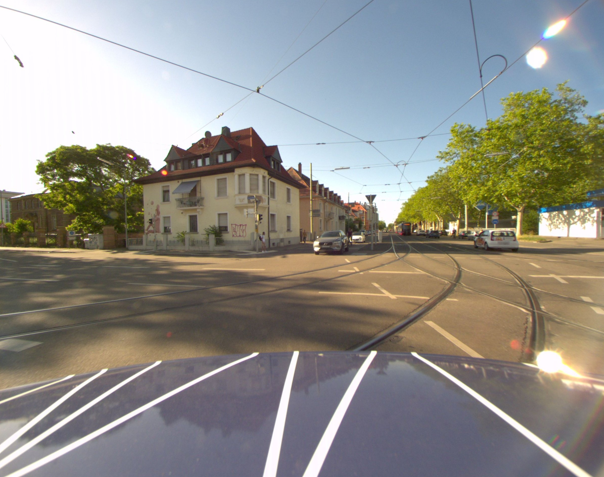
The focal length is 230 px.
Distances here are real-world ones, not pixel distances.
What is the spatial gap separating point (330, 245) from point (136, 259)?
13.7 m

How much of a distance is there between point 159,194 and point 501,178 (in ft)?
135

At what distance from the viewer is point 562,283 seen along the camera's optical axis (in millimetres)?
6449

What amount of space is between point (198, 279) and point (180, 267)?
4.05 meters

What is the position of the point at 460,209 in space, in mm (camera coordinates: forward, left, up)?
(51180, -34620, 6341)

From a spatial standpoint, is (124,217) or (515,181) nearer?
(515,181)

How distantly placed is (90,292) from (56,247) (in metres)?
34.9

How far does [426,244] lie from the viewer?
22.4 metres

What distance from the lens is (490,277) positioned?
7.47 m

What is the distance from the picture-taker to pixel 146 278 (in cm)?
857

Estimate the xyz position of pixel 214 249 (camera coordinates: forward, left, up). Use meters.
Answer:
(19.47, 7.59, -0.91)

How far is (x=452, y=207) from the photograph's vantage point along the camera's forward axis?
46928 mm

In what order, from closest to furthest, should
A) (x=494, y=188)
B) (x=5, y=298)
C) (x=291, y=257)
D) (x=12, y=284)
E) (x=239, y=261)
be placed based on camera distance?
1. (x=5, y=298)
2. (x=12, y=284)
3. (x=239, y=261)
4. (x=291, y=257)
5. (x=494, y=188)

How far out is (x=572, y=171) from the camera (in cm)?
2420

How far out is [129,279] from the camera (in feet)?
27.8

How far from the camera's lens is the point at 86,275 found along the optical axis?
9311mm

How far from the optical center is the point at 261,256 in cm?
1642

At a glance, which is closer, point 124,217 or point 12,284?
point 12,284

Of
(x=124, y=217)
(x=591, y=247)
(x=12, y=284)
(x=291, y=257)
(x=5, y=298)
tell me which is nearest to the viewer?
(x=5, y=298)

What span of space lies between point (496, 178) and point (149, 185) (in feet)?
135

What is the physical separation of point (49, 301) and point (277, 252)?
1446 centimetres

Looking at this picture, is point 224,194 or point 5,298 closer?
point 5,298

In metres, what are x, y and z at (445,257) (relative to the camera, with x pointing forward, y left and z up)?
(12.39, -7.58, -1.01)
